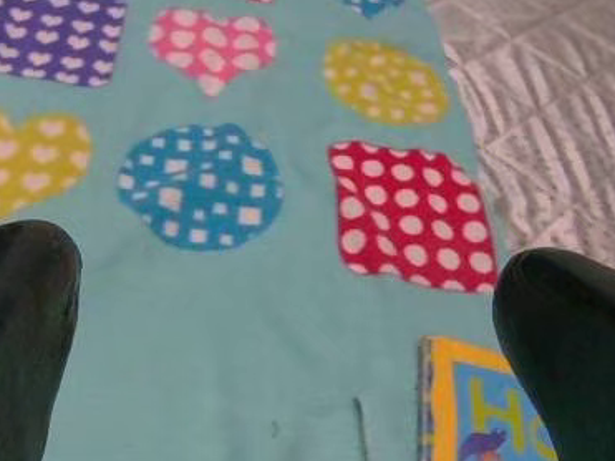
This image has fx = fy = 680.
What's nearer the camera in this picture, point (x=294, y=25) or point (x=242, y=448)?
Point (x=242, y=448)
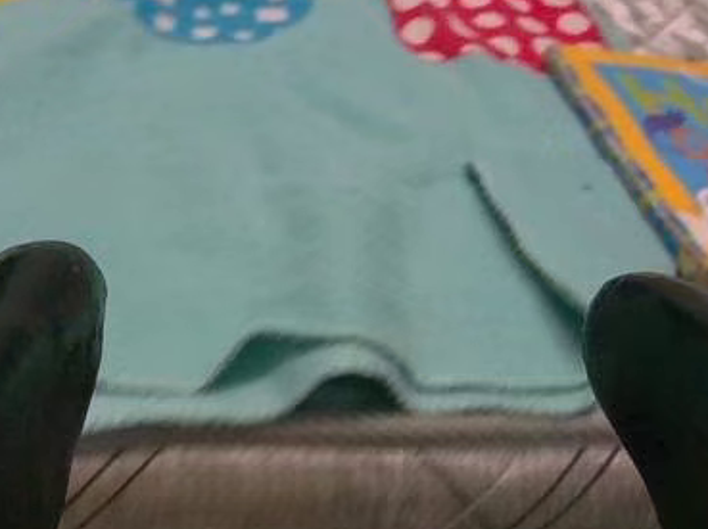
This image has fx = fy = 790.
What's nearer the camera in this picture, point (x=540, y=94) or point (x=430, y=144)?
Point (x=430, y=144)
